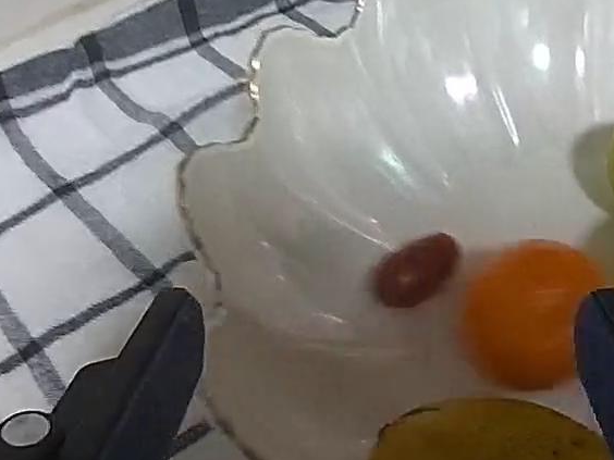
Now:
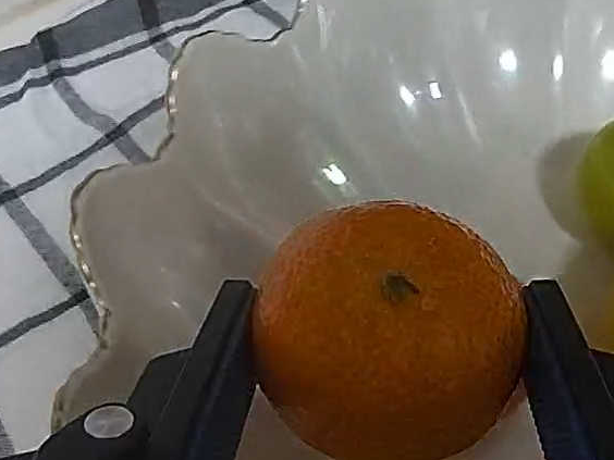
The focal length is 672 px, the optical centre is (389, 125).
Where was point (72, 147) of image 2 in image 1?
[127, 142]
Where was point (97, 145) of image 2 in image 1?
[153, 140]
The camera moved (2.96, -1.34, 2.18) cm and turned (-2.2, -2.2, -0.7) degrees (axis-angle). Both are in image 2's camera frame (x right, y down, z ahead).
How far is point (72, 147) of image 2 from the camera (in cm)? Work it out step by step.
Same point in image 1: (127, 142)
Lens distortion: too large to triangulate
Estimated depth ≈ 26.1 cm
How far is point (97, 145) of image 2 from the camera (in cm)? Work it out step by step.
Same point in image 1: (153, 140)
Lens distortion: too large to triangulate
Estimated depth ≈ 26.2 cm
